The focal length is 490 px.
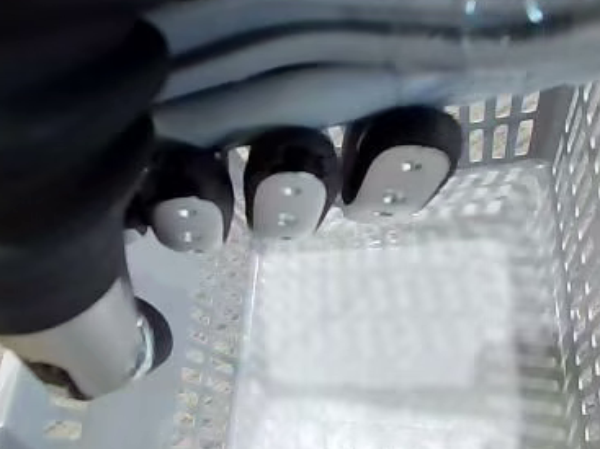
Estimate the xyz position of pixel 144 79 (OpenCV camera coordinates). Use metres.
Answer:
(-0.019, -0.018, 0.061)

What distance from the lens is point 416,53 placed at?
0.256 feet

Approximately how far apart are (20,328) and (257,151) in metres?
0.052

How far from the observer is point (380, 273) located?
0.367 meters

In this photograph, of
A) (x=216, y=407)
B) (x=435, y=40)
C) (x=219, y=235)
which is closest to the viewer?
(x=435, y=40)

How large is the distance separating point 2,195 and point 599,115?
26.4cm

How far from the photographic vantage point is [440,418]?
31.8 cm

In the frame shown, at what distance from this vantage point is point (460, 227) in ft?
1.190

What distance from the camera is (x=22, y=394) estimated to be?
0.562 ft

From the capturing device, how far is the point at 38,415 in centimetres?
17.8

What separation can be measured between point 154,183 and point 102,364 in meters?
0.038

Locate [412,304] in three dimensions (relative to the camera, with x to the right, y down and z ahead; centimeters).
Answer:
(7.4, 5.5, 35.2)

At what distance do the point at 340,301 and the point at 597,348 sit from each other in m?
0.149

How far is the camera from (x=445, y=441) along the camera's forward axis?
312 millimetres

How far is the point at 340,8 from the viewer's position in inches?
2.85

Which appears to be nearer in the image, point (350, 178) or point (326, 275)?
point (350, 178)

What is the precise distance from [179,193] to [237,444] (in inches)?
11.56

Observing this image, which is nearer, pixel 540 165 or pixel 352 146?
pixel 352 146

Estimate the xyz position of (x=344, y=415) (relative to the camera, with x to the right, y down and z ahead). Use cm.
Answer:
(2.8, 12.6, 33.1)

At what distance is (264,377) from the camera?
35.3 centimetres

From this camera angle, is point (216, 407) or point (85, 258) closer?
point (85, 258)

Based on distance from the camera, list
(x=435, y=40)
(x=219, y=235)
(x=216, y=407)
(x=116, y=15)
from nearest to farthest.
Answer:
(x=116, y=15) < (x=435, y=40) < (x=219, y=235) < (x=216, y=407)

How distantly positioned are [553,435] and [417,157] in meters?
0.276
